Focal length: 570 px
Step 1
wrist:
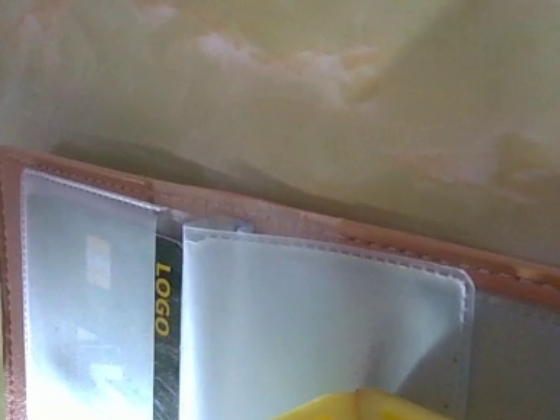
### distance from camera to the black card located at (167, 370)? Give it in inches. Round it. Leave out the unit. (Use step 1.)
5

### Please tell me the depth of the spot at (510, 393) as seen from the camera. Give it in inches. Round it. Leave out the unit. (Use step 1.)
3

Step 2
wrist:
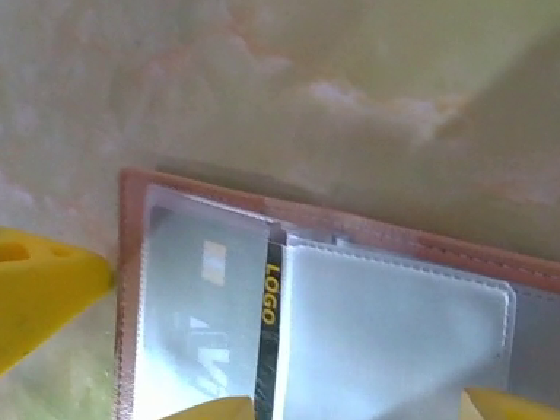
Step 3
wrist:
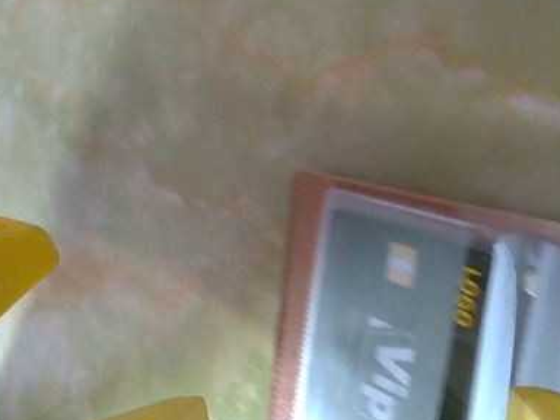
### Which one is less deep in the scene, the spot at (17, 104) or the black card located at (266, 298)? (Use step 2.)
black card located at (266, 298)

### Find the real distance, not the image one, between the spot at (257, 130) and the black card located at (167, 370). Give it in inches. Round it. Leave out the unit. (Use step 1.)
2

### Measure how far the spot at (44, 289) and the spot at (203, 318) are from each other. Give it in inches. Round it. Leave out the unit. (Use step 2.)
2

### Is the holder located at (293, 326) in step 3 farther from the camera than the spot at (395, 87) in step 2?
Yep

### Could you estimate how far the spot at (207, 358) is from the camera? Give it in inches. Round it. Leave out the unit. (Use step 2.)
6

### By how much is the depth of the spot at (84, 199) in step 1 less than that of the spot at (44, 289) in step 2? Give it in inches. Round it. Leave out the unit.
2

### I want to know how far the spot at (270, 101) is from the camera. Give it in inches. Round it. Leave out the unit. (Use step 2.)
6

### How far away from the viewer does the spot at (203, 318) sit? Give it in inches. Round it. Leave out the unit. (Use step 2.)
6

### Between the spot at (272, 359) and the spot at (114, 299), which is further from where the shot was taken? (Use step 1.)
spot at (114, 299)

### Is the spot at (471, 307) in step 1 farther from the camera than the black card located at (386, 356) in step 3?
Nope

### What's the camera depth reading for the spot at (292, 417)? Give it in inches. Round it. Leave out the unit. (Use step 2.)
6

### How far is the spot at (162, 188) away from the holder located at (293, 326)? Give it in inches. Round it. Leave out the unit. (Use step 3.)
4

